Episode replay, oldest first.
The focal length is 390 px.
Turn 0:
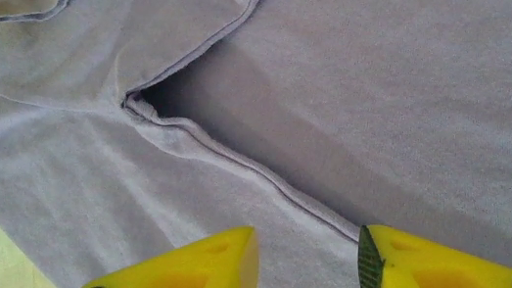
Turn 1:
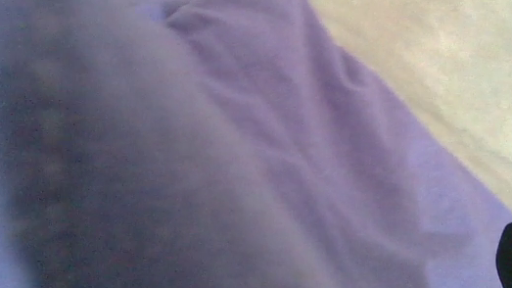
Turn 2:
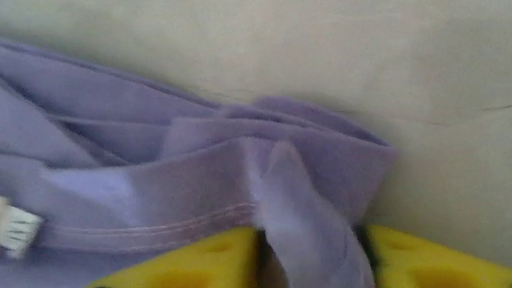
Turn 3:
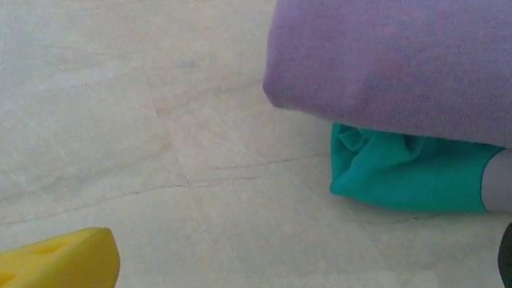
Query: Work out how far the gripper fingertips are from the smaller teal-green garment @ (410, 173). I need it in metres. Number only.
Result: 0.061
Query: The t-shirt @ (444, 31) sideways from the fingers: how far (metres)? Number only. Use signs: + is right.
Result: 0.040
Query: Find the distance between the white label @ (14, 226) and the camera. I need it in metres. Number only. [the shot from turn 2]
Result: 0.110
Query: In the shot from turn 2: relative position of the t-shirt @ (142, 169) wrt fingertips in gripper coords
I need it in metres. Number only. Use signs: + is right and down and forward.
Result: (-0.046, -0.009, 0.018)
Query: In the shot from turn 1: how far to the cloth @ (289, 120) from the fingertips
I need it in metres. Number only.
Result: 0.073
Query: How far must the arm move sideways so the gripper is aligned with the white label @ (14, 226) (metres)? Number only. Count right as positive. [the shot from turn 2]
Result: -0.085
